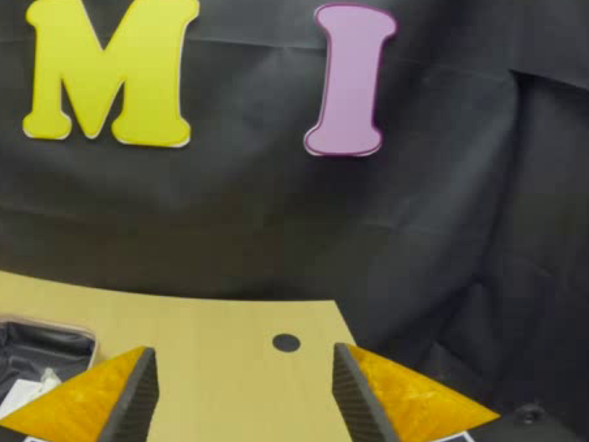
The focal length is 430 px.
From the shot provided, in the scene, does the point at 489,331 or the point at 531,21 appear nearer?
the point at 531,21

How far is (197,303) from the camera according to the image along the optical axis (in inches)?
33.96

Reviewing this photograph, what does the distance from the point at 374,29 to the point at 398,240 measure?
0.504 meters

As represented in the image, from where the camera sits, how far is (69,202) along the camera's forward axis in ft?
2.442

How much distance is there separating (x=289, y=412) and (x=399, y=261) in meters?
0.462

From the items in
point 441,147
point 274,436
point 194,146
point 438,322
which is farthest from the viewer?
point 438,322

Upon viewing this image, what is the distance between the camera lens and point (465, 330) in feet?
3.362

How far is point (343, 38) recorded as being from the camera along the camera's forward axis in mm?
666

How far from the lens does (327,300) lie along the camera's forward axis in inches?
36.81

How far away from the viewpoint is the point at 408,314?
99.1 cm

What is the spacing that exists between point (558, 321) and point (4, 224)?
1.269 metres

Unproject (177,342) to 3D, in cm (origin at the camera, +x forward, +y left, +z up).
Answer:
(73.5, 21.4, -26.8)

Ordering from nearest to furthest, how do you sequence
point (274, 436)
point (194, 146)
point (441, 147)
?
point (274, 436) → point (194, 146) → point (441, 147)

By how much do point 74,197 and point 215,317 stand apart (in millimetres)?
401

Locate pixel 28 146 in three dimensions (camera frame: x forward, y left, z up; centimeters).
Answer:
(69.1, 53.5, 15.6)

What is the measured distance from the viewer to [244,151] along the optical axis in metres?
0.728

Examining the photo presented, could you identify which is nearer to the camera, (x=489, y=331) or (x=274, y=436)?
(x=274, y=436)

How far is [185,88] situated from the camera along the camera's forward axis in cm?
67.9

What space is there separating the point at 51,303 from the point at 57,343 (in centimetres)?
17.6

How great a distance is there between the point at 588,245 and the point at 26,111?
1.211 metres

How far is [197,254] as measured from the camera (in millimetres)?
826

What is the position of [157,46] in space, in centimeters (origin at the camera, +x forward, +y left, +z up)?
(63.8, 24.0, 34.8)
